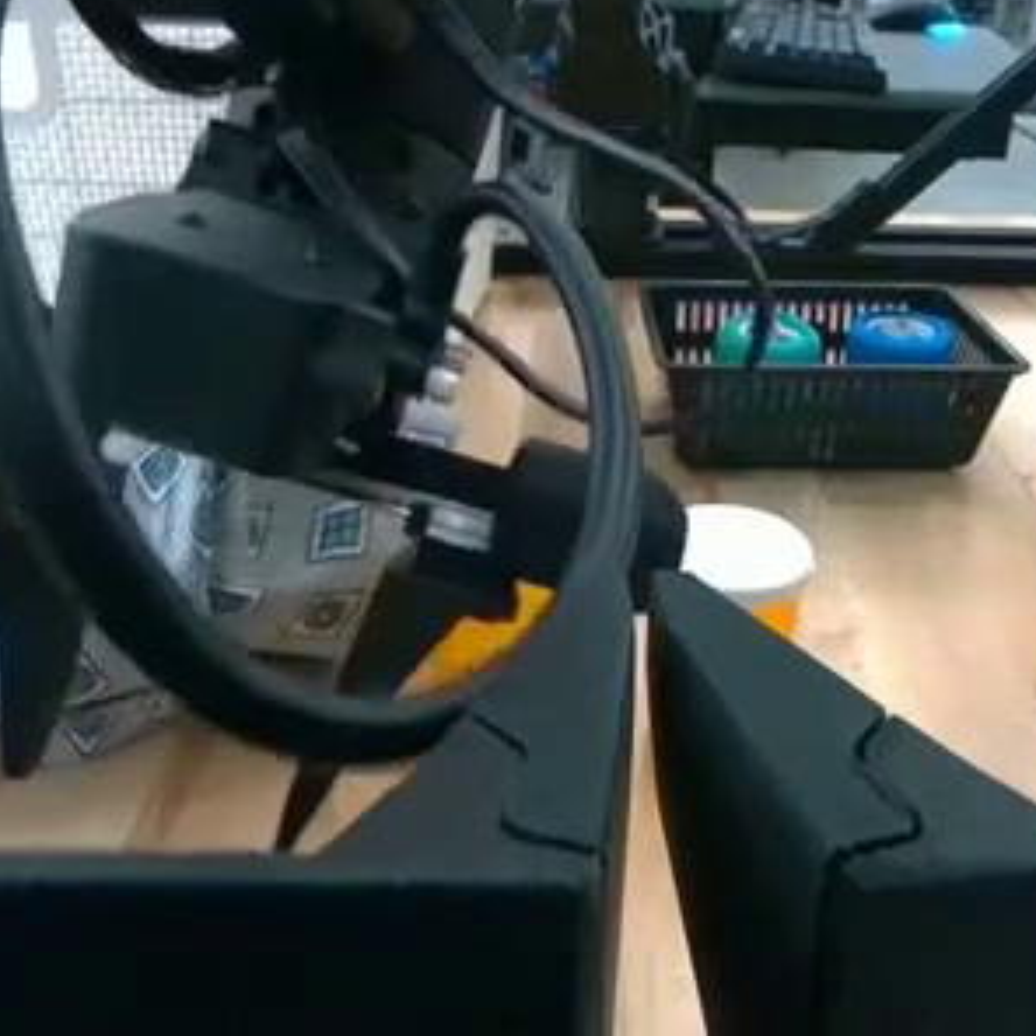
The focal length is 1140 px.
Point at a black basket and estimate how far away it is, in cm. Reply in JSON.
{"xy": [782, 418], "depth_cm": 48.7}
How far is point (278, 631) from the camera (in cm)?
35.1
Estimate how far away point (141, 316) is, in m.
0.176
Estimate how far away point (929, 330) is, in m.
0.514
